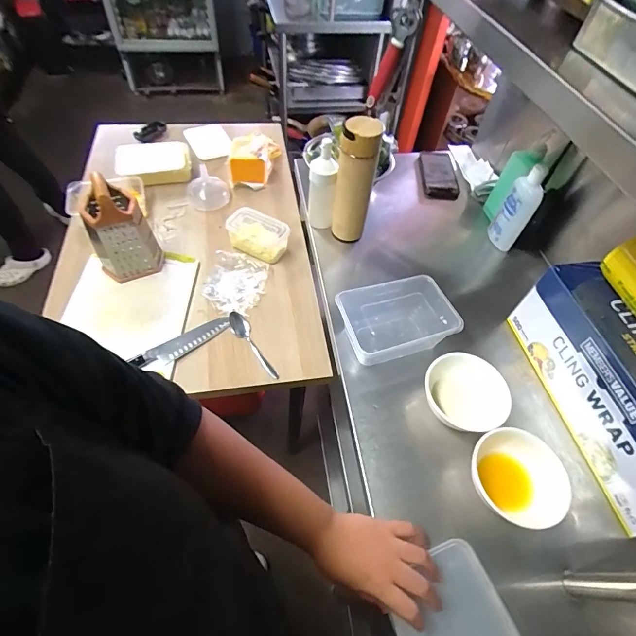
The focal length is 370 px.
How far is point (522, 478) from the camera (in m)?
0.457
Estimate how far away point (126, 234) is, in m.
0.747
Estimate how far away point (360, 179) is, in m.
0.653
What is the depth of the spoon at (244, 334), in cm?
77.8
